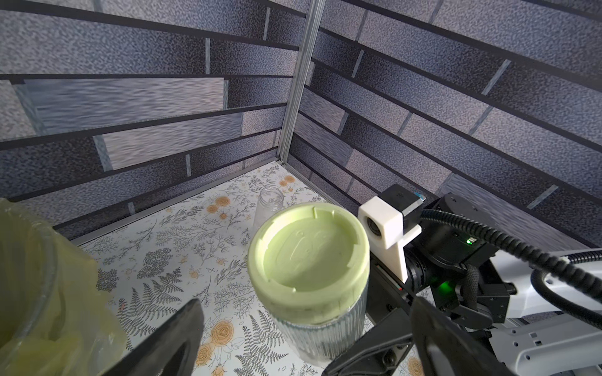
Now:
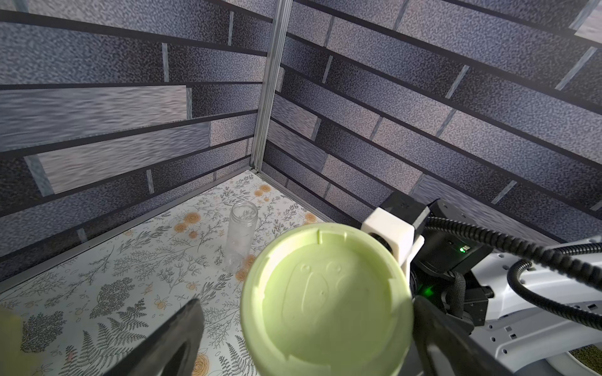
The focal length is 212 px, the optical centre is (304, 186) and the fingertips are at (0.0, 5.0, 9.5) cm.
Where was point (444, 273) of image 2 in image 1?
[455, 265]
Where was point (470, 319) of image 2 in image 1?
[488, 313]
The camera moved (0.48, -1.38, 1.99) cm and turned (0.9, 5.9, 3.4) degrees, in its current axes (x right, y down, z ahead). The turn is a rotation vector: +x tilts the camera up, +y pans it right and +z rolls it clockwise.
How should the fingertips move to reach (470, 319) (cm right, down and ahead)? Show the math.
Match in image 1: (488, 313)
Lens distortion: small
Corrected for the turn = (488, 313) rotated by (-0.9, -5.9, -3.4) degrees = (461, 297)
Parallax in y = 297 - 319 = -22 px
Pixels from centre = 297 - 186 = 111 px
Depth = (focal length * move down - pixels from centre * move ahead) / parallax = (212 * (-1.38) - 111 * 1.99) / (-22) = (-292.56 - 220.89) / (-22) = -513.45 / (-22) = 23.3 cm
Right of the camera: about 18.3 cm
Down from the camera: about 13.7 cm
From the fingertips = (right, down, depth) - fingertips = (18.3, 13.7, 23.3) - (0.0, 5.0, 9.5) = (18.3, 8.7, 13.8) cm
Is that point where the fingertips would close? no
